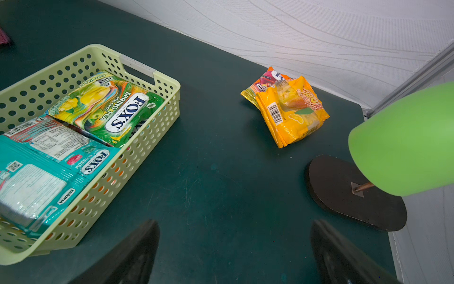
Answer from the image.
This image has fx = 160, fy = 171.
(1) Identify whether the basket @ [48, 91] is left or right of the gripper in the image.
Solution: left
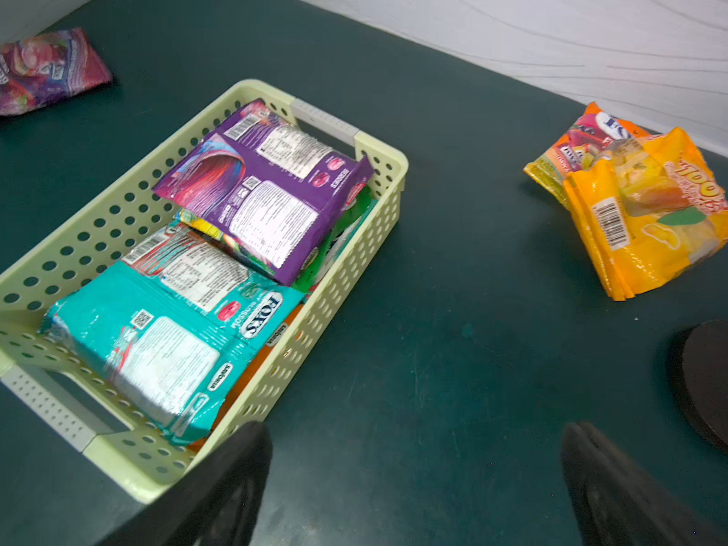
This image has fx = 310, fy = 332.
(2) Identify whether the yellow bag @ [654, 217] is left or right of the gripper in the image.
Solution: right
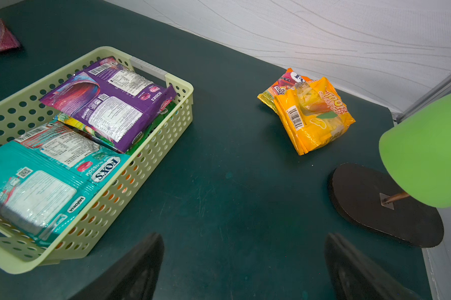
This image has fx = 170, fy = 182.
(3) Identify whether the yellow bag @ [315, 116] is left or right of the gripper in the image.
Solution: right
